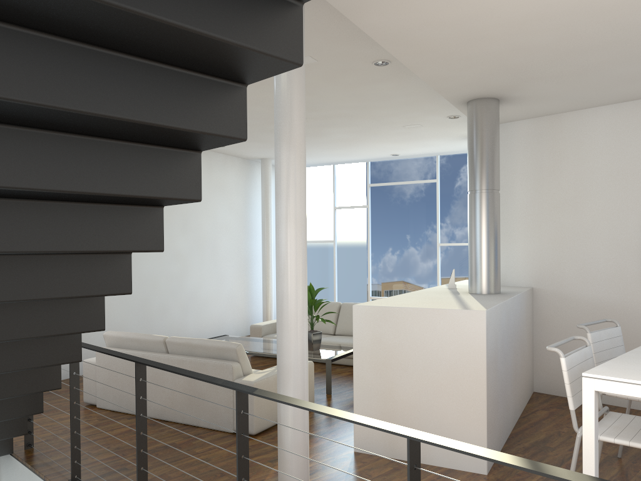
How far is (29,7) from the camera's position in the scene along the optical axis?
112 cm

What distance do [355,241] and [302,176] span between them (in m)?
5.50

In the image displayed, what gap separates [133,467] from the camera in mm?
2991

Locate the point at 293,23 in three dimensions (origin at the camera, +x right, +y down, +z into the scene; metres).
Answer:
(-0.07, -0.61, 1.47)

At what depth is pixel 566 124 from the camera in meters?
4.27

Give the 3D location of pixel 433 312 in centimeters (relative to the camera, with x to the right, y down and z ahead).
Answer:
(60, 31, 296)

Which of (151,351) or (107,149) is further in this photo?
(151,351)

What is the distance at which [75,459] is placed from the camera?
281 cm

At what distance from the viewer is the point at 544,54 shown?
2.99 metres

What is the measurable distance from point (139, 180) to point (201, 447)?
6.92 feet

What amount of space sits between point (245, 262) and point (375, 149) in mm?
2290

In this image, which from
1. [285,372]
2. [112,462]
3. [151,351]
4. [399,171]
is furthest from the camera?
[399,171]

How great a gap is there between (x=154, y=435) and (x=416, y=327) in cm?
181

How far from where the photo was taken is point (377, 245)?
25.9ft

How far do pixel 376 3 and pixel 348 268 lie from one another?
5903 mm

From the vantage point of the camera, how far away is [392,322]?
3.07 m

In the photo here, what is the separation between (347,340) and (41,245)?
419cm

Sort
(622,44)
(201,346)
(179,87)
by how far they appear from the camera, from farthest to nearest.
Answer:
(201,346)
(622,44)
(179,87)

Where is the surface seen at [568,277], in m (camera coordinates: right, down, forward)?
(1.91, 0.17, 4.27)

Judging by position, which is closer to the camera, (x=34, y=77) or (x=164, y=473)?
(x=34, y=77)

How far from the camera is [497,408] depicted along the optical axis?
3111 mm

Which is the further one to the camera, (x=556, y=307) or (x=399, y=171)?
(x=399, y=171)

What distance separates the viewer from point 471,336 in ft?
9.42
